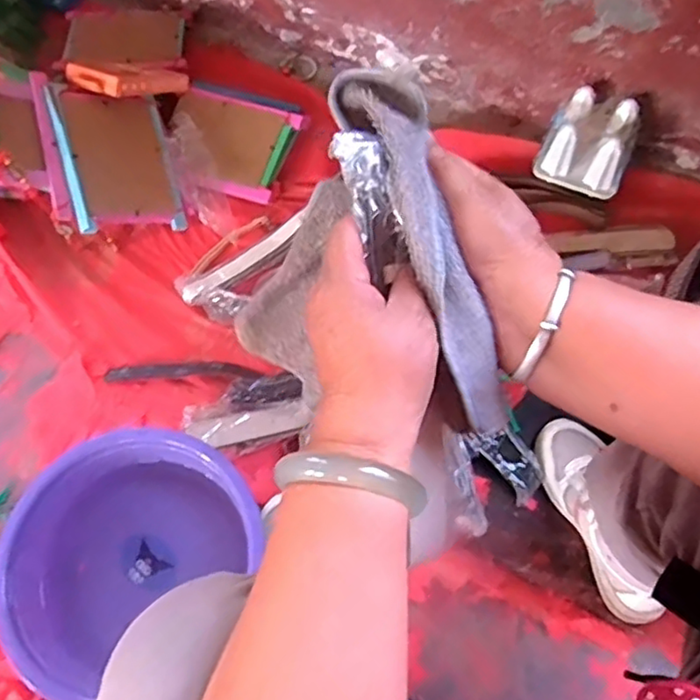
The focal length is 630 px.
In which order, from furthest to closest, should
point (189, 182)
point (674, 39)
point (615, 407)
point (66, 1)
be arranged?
1. point (66, 1)
2. point (189, 182)
3. point (674, 39)
4. point (615, 407)

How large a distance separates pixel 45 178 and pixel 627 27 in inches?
32.20

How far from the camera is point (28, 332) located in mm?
932

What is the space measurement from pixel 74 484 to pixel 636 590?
655 mm

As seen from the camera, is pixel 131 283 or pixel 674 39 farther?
pixel 131 283

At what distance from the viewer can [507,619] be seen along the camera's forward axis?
746 millimetres

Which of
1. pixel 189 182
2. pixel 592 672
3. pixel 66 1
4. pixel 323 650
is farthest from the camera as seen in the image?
pixel 66 1

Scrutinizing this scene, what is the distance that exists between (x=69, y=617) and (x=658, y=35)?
1.01m

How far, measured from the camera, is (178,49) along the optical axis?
1.12 metres

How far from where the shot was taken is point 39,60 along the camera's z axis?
1.17 m

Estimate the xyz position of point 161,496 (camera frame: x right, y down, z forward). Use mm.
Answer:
(-238, 185, 804)

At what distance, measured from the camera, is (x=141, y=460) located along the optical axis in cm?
78.2

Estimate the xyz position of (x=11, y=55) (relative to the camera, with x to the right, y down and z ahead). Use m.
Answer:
(-0.596, -0.519, 1.131)

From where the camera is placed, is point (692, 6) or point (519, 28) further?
point (519, 28)

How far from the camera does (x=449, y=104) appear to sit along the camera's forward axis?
3.501 feet

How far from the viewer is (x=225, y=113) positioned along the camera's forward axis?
40.80 inches

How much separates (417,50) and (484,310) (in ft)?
2.74

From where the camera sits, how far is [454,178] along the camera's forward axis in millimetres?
333

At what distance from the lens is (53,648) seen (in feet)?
2.28

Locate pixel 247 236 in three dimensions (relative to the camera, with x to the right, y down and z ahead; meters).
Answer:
(-0.156, -0.173, 0.971)

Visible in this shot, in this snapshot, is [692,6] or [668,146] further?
[668,146]

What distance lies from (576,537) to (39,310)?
32.09 inches

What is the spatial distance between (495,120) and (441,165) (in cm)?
79.6
